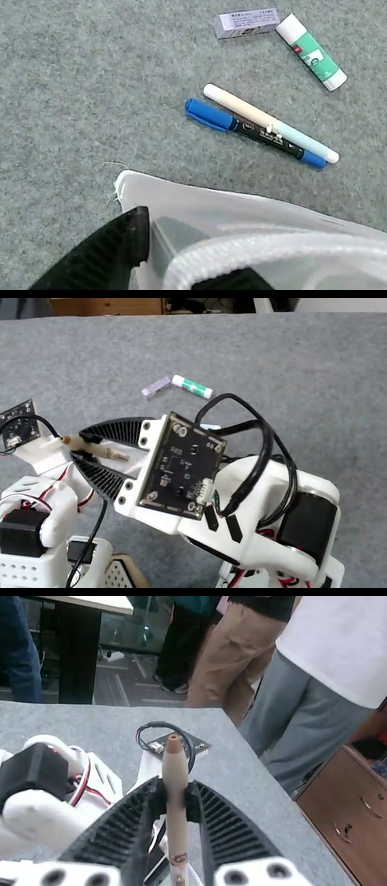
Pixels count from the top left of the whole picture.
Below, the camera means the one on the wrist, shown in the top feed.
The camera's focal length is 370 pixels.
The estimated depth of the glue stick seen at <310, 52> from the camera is 32cm.
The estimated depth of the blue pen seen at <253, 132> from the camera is 30cm.
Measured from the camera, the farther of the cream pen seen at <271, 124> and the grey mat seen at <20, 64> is the cream pen.
